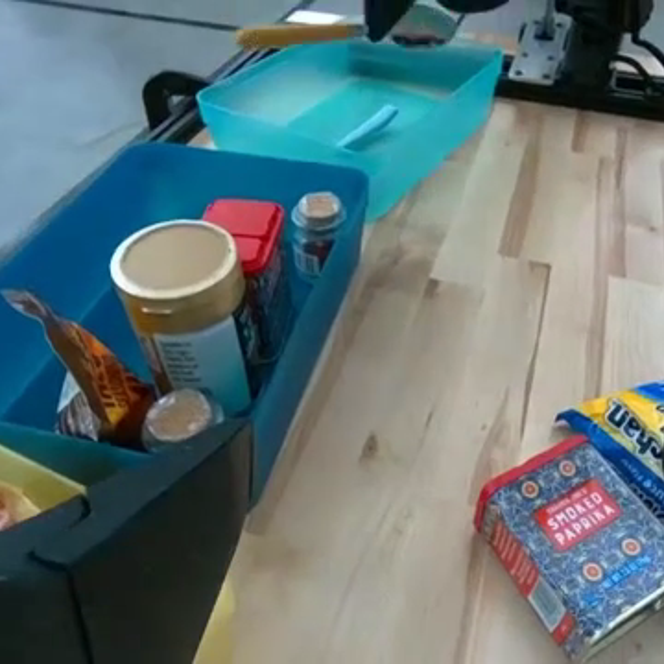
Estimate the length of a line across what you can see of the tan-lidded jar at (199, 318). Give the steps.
Physical size ≈ 5.1 cm
Edges: (137, 334), (244, 307)
Apparent size = sqrt((244 - 137)^2 + (334 - 307)^2) = 110 px
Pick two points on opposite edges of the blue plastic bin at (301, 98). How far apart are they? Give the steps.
Physical size ≈ 25.1 cm
Edges: (206, 123), (473, 134)
Apparent size = sqrt((473 - 206)^2 + (134 - 123)^2) = 267 px
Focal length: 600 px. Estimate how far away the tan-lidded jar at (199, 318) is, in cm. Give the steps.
Distance = focal length * physical size / apparent size = 600 * 5.1 / 110 = 27.8 cm
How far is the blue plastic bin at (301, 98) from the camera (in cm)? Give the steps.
Distance = focal length * physical size / apparent size = 600 * 25.1 / 267 = 56.4 cm
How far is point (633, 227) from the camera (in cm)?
50.5
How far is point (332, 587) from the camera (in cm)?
29.1
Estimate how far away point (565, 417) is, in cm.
35.1
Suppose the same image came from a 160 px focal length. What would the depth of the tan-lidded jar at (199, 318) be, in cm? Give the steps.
Distance = focal length * physical size / apparent size = 160 * 5.1 / 110 = 7.4 cm
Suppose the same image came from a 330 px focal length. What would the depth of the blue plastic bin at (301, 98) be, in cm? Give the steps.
Distance = focal length * physical size / apparent size = 330 * 25.1 / 267 = 31.0 cm
